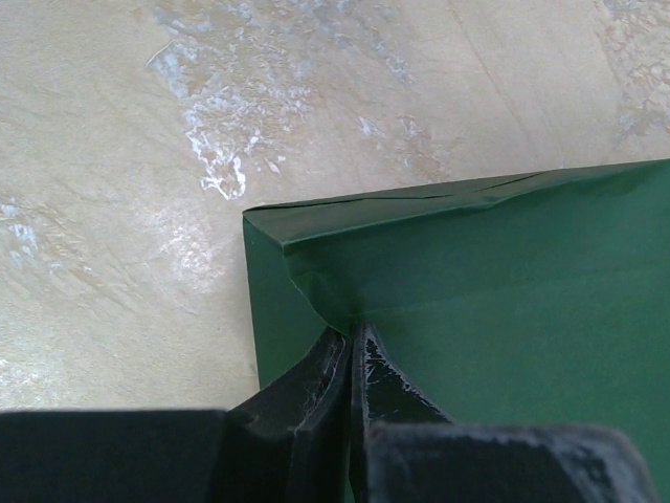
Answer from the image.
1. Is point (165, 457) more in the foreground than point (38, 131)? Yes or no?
yes
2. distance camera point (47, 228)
Approximately 200 millimeters.
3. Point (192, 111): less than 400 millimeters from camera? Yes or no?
yes
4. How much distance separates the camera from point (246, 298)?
About 212 millimeters from the camera.
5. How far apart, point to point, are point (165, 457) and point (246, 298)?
They're about 182 millimeters apart.
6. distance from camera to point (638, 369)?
It's about 211 millimeters away.
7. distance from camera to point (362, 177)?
Approximately 225 millimeters.
